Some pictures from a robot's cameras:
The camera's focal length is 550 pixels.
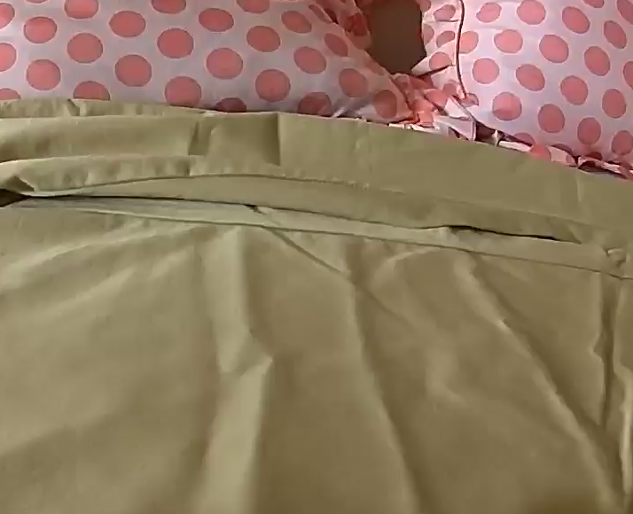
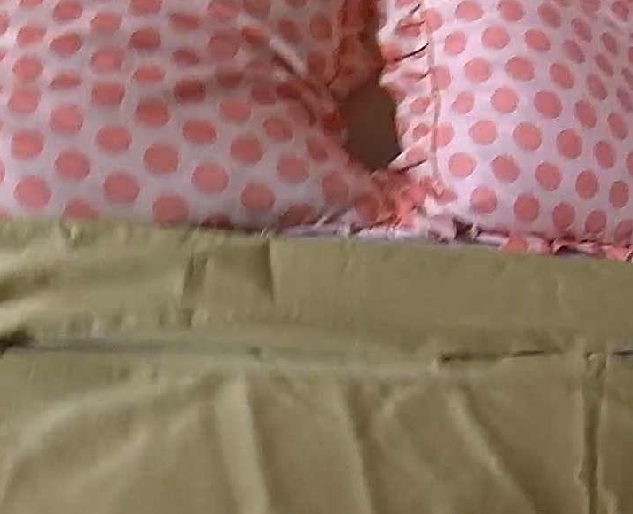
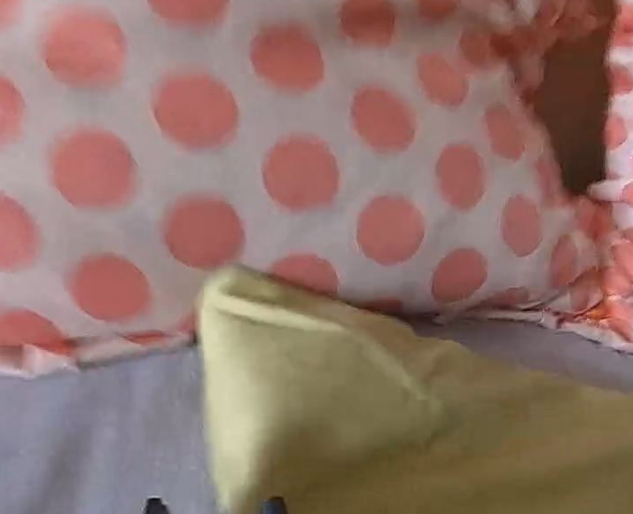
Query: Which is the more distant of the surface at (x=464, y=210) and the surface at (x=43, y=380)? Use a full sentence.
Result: Between the surface at (x=43, y=380) and the surface at (x=464, y=210), the one that lies farther from the camera is the surface at (x=464, y=210).
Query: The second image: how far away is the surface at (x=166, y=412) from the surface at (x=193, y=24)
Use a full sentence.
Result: The distance separating the surface at (x=193, y=24) and the surface at (x=166, y=412) is roughly 39.0 centimeters.
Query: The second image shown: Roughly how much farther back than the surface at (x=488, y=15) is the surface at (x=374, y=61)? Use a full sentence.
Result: How much farther the surface at (x=374, y=61) is than the surface at (x=488, y=15) from the camera: 8.3 centimeters.
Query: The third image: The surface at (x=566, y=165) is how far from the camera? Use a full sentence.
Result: The scene depth at the surface at (x=566, y=165) is 38.4 centimeters.
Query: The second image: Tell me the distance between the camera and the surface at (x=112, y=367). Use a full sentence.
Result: Along the camera's viewing axis, the surface at (x=112, y=367) is 25.2 centimeters out.
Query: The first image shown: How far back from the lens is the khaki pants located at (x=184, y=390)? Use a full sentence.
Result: Looking through the camera, the khaki pants located at (x=184, y=390) are about 14.9 centimeters away.
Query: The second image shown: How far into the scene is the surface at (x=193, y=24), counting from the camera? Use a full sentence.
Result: The distance between the lens and the surface at (x=193, y=24) is 47.9 centimeters.
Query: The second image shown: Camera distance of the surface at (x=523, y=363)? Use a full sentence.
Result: From the lens, the surface at (x=523, y=363) is about 28.8 centimeters away.
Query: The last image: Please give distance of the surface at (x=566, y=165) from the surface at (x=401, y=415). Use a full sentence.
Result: The actual distance between the surface at (x=566, y=165) and the surface at (x=401, y=415) is close to 30.6 centimeters.
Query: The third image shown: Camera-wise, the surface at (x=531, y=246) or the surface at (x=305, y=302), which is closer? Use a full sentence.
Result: Looking at the surface at (x=531, y=246) and the surface at (x=305, y=302), what sits nearer the lens is the surface at (x=305, y=302).
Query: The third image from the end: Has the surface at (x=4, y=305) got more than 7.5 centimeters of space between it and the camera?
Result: yes
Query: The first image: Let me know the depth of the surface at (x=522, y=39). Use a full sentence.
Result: The estimated depth of the surface at (x=522, y=39) from the camera is 47.2 centimeters.
